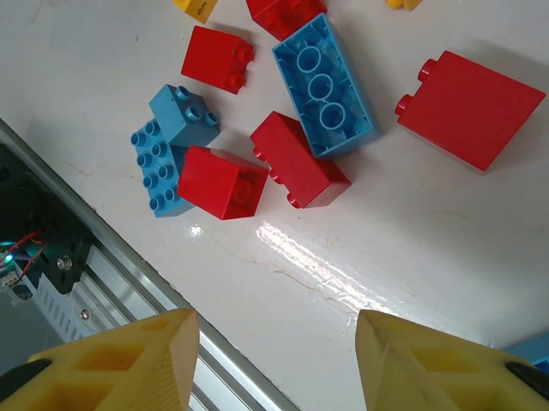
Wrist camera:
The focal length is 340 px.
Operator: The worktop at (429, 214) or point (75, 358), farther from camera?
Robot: The worktop at (429, 214)
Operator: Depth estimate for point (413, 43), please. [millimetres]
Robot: Approximately 163 millimeters
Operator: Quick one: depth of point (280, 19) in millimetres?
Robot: Approximately 172 millimeters
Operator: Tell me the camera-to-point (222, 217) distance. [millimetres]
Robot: Approximately 186 millimeters
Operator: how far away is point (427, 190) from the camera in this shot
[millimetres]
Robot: Approximately 162 millimeters
